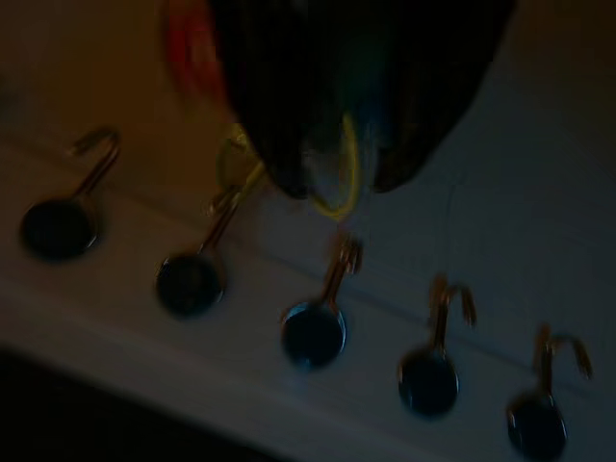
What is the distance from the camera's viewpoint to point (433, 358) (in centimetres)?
13.0

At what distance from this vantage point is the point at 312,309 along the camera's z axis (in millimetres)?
127

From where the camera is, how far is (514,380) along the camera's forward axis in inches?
5.21

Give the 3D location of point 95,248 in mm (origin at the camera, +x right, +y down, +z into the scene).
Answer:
(-68, 3, 121)

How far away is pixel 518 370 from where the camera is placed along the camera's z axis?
13.3 cm

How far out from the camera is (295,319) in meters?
0.126

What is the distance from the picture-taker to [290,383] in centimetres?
12.7

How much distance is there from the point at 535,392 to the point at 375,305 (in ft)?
0.214

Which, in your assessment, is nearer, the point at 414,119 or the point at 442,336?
the point at 414,119

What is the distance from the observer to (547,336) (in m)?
0.133

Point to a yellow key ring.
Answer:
(335, 188)

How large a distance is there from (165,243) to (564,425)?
0.493ft

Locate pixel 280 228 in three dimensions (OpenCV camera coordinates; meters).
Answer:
(-0.009, -0.003, 0.125)

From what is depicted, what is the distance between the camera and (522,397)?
132 mm

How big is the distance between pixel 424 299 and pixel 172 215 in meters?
0.089

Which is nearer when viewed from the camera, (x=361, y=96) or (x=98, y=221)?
(x=361, y=96)
